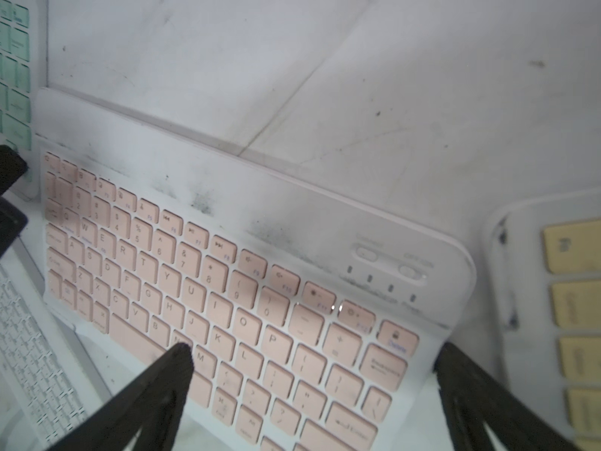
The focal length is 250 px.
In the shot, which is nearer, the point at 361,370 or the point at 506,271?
the point at 506,271

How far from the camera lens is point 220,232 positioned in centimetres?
12.5

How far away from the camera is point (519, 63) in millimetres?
69

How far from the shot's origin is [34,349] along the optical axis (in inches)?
8.89

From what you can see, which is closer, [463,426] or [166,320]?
[463,426]

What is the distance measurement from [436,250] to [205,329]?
11.9 cm

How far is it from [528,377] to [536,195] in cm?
5.8

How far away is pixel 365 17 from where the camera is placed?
0.271 ft

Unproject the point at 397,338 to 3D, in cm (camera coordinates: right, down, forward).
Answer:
(3.8, 4.1, 9.8)

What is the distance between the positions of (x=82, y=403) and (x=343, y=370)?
0.750 ft

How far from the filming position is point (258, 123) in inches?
4.16

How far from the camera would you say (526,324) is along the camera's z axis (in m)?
0.081

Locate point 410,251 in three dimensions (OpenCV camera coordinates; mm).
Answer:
(41, 9, 92)

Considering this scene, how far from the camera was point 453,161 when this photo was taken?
0.267 ft

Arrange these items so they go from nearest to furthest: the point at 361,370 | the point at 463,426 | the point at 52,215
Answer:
the point at 463,426, the point at 361,370, the point at 52,215

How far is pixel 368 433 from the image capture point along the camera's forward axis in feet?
0.361

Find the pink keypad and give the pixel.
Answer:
(233,293)

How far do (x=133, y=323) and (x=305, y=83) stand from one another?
16.2 cm
